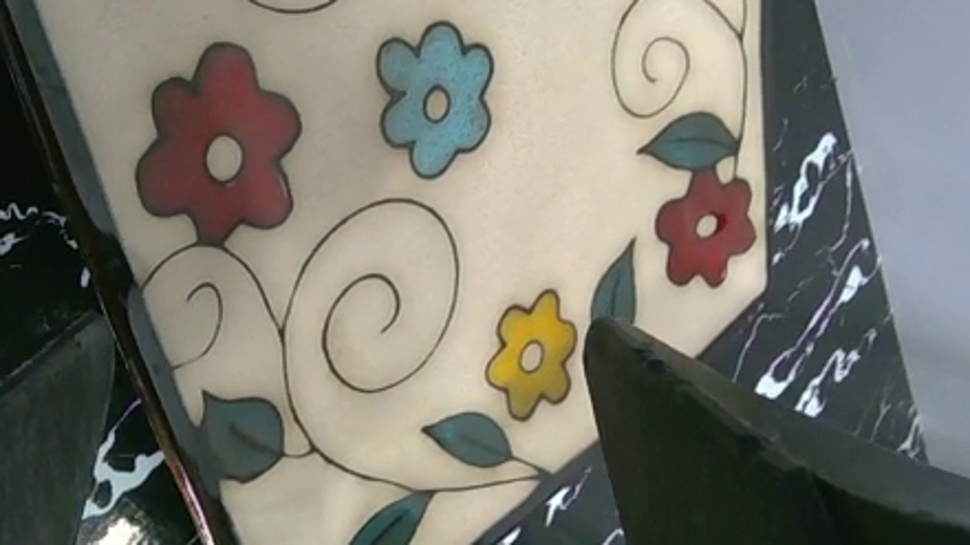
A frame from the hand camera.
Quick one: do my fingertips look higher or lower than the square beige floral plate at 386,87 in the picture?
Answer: Lower.
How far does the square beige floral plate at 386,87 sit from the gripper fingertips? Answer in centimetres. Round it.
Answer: 6 cm.
